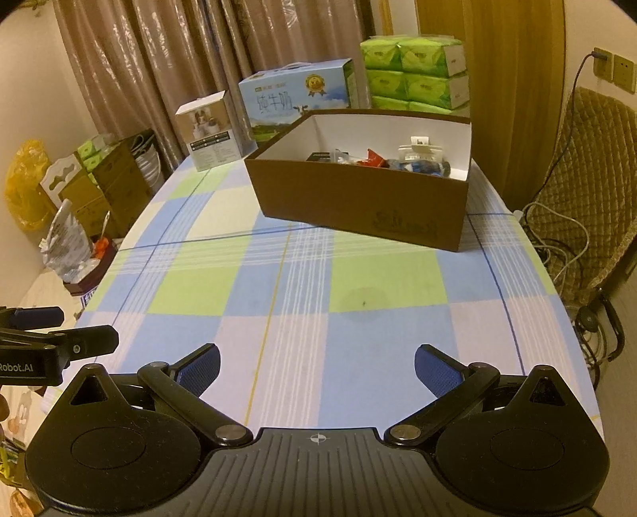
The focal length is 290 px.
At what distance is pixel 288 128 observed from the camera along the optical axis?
1.728 feet

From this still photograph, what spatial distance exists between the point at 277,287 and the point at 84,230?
1244 mm

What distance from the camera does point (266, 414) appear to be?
28.4cm

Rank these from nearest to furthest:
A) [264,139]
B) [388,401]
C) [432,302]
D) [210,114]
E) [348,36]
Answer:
[388,401], [432,302], [210,114], [264,139], [348,36]

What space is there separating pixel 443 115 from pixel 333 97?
271mm

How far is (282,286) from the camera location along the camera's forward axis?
40.7 cm

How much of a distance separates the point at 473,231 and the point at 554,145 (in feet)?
2.503

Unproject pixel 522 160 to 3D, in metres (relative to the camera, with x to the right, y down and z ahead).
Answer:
(0.697, -0.393, 0.784)

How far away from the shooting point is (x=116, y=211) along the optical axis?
43.48 inches

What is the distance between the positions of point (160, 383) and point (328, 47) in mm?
1659

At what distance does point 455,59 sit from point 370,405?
0.683 meters

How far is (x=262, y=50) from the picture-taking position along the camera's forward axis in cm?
118.9

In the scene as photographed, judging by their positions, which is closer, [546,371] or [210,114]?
[546,371]

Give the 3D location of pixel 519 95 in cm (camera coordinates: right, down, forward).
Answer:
(61.0, -54.5, 62.1)

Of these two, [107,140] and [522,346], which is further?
[107,140]

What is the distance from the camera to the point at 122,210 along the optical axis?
3.787 ft

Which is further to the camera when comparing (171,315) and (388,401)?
(171,315)

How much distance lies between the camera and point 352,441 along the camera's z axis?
0.055 metres

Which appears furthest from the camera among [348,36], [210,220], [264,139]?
[348,36]

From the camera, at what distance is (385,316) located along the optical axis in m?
0.344

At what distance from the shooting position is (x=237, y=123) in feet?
2.322

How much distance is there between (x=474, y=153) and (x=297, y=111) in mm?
563

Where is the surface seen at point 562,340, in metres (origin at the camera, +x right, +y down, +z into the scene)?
(0.291, 0.077, 0.260)
